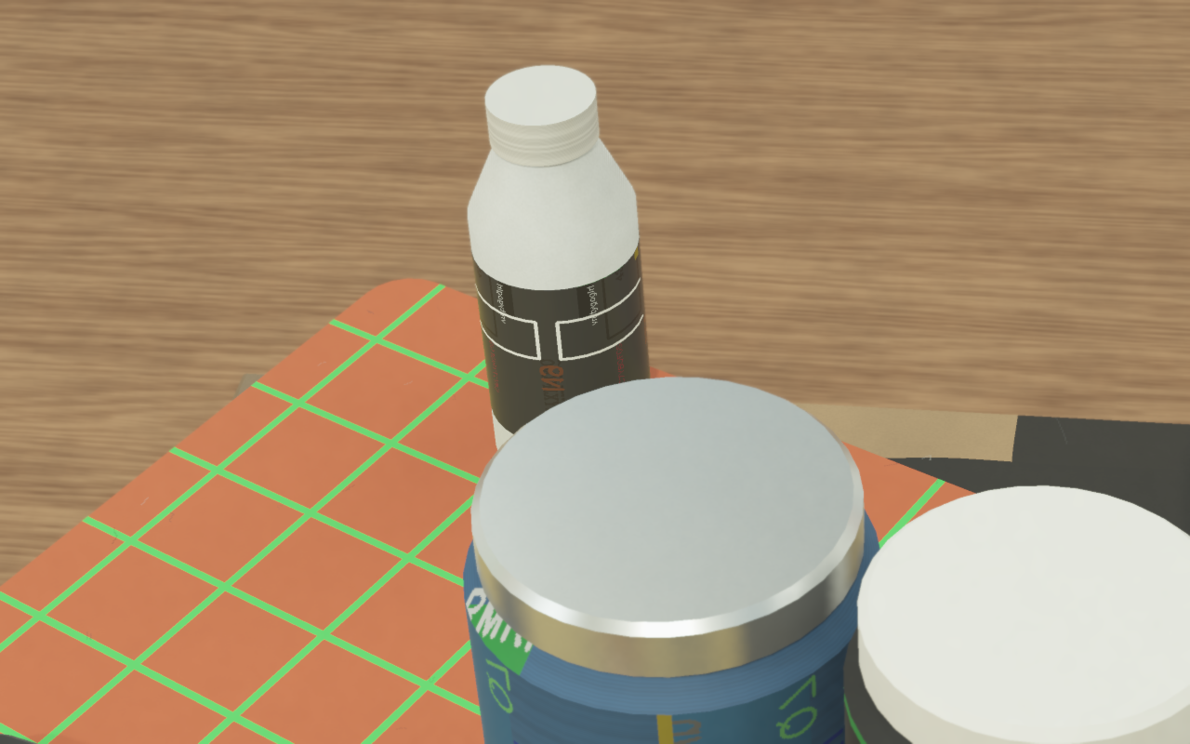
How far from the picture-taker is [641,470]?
573 mm

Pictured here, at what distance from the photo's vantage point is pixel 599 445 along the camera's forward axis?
581 mm

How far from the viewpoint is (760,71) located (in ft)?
7.902

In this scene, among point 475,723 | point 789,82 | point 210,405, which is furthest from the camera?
point 789,82

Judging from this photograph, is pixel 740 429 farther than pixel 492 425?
No

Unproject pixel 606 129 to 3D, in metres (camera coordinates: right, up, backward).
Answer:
(0.010, 0.209, -2.353)

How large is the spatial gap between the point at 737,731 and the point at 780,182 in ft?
5.709

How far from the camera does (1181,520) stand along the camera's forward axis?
758 millimetres

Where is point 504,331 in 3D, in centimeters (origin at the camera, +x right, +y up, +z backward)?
(-2.5, 1.1, -76.1)

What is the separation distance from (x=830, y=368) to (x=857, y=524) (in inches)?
59.74

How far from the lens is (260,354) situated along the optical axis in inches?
84.10

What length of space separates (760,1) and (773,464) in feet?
6.457

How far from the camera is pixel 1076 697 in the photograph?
19.51 inches

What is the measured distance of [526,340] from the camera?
75.8 cm

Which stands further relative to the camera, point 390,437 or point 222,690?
point 390,437

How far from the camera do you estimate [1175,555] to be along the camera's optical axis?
52.3 centimetres

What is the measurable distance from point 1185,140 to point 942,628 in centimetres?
182.8
